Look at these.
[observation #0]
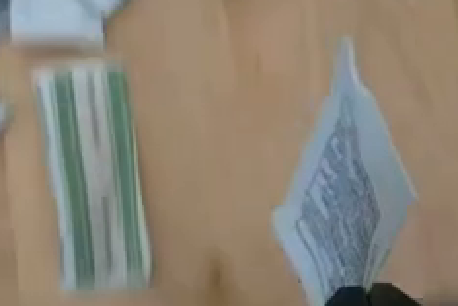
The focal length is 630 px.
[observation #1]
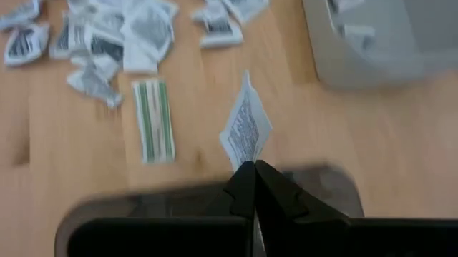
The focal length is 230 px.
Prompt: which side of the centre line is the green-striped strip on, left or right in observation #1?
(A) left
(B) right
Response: A

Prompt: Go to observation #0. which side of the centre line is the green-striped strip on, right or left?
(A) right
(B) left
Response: B

